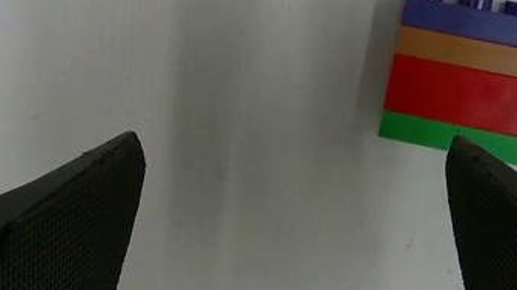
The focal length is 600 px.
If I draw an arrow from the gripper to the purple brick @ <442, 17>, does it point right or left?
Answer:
Right
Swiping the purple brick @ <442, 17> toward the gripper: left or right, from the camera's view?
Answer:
Left
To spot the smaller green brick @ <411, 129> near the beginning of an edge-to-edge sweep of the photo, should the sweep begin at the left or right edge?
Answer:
Right
